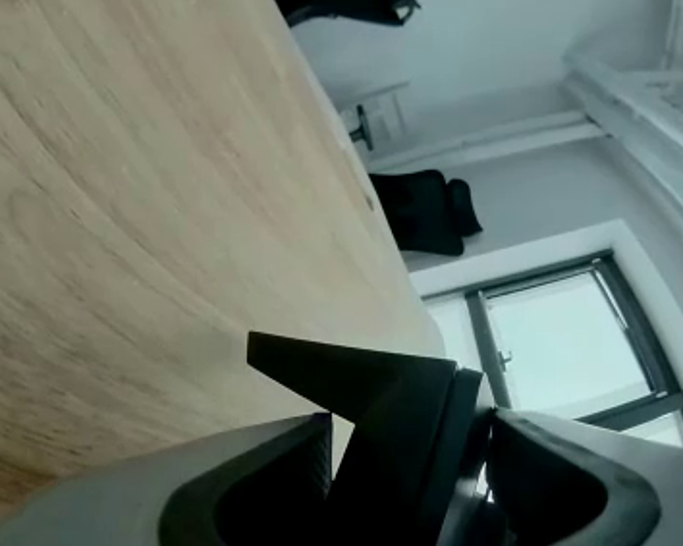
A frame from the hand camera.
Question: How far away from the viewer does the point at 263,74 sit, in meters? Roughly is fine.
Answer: Close to 0.23 m.

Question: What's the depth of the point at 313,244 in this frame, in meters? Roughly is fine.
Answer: Maybe 0.25 m.

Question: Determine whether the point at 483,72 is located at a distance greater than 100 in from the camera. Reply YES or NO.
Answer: NO

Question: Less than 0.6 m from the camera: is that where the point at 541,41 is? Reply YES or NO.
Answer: NO

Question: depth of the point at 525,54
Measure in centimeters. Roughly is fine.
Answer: About 145 cm from the camera.

